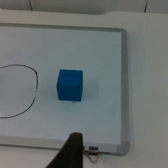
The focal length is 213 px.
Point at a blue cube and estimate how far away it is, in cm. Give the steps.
Location: (70, 85)
Opposite edges: (69, 100), (70, 69)
Span in pixels = √((70 - 69)² + (100 - 69)²) = 31 px
Actual span ≈ 6.8 cm
Depth = focal length × actual span / span in pixels = 213 × 6.8 / 31 = 46.7 cm
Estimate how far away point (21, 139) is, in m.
0.41
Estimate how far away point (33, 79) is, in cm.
51.0
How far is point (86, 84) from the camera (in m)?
0.50
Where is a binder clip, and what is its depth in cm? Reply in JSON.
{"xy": [92, 154], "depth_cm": 39.3}
